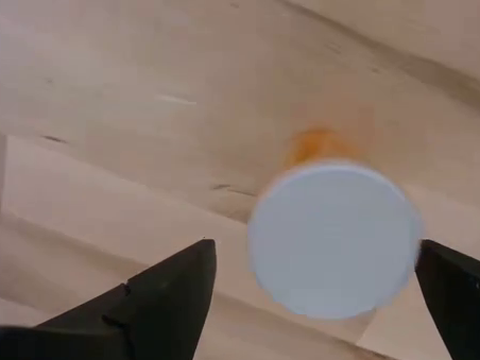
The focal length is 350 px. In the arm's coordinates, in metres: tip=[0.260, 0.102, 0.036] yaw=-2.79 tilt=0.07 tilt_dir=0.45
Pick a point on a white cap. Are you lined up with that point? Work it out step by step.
White cap: pixel (333, 239)
Going straight down, the gripper lands at: (321, 251)
Offset right in the image ≈ 0.002 m
Offset up in the image ≈ 0.015 m
Image right, in the arm's axes = (cos(yaw), sin(yaw)) = (cos(-2.79), sin(-2.79)) = (-0.939, -0.344)
Image up, in the arm's axes = (-sin(yaw), cos(yaw)) = (0.344, -0.939)
Move = offset right × image right + offset up × image up = 0.002 × (-0.939, -0.344) + 0.015 × (0.344, -0.939) = (0.003, -0.015) m
New position = tip + move = (0.260, 0.102) + (0.003, -0.015) = (0.263, 0.087) m
Distance to move = √(0.003² + (-0.015)²) = 0.015 m
Lined up (within 0.02 m)? 0.015 < 0.02, so yes
